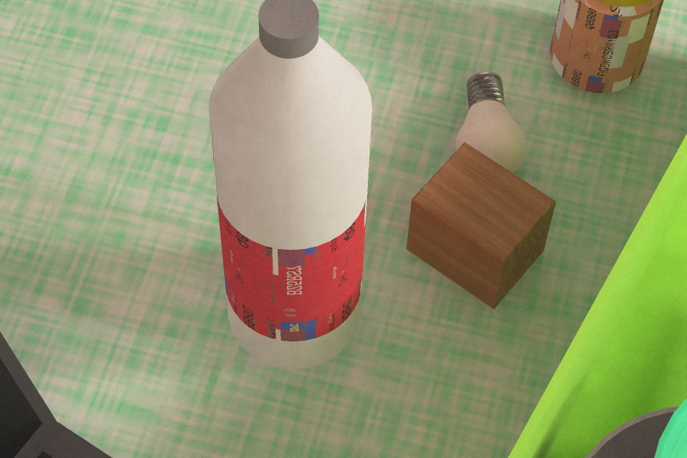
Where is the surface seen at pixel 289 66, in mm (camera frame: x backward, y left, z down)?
(-782, 27, -81)

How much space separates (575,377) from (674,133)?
0.286 metres

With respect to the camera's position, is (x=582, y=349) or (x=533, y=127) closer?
(x=582, y=349)

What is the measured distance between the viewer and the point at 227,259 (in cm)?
94.1

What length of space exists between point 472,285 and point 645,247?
139 millimetres

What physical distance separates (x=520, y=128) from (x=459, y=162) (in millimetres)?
111

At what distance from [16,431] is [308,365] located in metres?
0.191

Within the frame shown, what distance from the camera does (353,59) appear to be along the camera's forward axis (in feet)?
3.758

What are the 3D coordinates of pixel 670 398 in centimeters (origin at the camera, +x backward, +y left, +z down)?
(-100.5, -21.1, 10.9)

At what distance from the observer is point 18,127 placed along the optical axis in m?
1.109

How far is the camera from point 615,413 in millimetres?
999

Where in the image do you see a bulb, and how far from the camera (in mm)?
(491,122), 1060 mm

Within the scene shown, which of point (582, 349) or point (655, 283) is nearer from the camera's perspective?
point (582, 349)

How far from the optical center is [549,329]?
1034mm

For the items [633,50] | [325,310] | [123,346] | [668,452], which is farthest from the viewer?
[633,50]

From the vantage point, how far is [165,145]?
1.104 metres

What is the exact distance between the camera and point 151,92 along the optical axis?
3.697 ft

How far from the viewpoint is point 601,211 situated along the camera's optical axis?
1.082 meters
